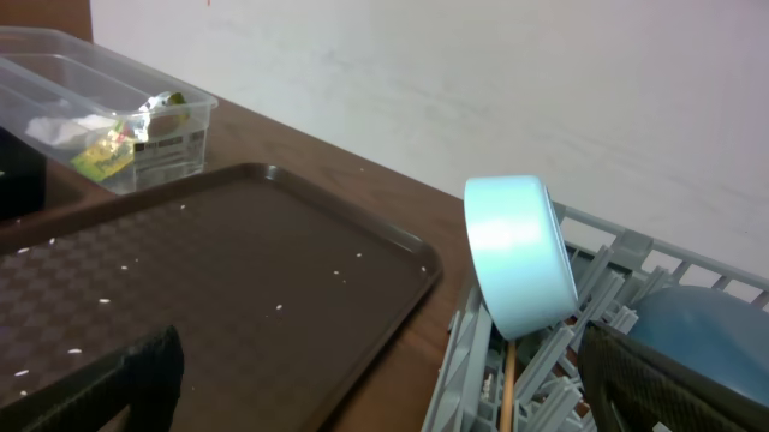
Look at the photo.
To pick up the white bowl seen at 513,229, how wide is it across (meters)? 0.054 meters
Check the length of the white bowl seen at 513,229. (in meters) 0.101 meters
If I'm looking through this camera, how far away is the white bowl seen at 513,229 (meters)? 0.233 meters
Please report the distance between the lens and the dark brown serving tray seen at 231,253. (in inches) 14.8 inches
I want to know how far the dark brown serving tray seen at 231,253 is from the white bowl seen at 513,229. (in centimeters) 26.8 centimeters
